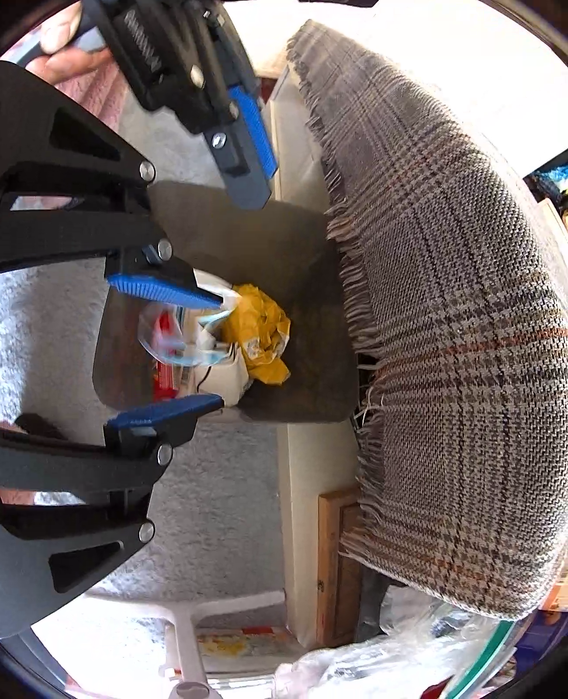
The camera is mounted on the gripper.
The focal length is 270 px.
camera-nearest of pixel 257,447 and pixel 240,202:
pixel 240,202
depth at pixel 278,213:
22.7 cm
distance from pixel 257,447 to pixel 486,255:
37.5 cm
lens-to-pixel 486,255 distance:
9.5 cm
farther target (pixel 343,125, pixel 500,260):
pixel 343,125
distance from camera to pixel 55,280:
32.6 cm
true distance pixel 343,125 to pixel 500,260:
22.0 cm
